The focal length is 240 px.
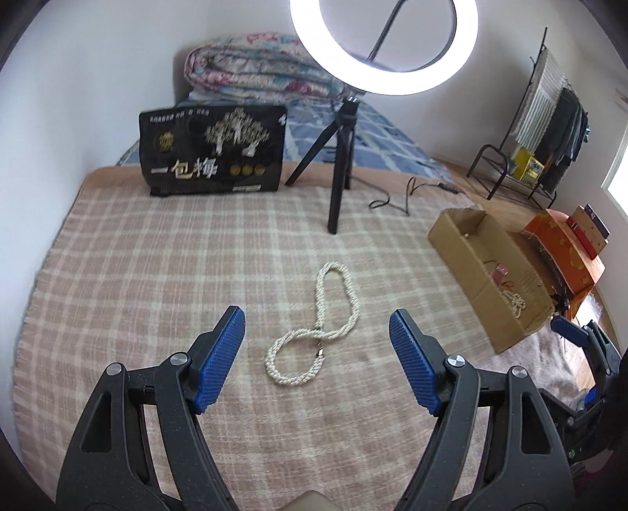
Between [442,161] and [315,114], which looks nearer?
[315,114]

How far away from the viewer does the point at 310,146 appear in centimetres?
61.8

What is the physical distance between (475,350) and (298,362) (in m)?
0.25

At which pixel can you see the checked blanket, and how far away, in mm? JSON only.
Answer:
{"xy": [157, 283], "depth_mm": 240}

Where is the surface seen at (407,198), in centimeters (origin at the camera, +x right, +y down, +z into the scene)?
(20.0, -10.7, 49.0)

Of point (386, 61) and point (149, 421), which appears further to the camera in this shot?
point (386, 61)

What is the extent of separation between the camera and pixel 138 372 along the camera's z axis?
0.204ft

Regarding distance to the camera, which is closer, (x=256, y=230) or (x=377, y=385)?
(x=377, y=385)

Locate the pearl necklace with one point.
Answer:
(314,334)

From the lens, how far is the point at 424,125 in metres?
1.57

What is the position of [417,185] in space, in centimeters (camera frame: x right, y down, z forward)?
(25.5, -15.5, 54.8)

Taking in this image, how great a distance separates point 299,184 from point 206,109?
0.704 ft

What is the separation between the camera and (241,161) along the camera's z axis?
0.35m

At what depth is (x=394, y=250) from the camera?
1.200ft

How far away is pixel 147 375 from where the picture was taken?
0.06m

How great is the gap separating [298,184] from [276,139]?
0.350 feet

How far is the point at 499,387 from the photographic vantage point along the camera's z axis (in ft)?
0.18

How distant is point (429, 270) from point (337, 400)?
24.6 cm

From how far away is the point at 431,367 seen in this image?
6.9cm
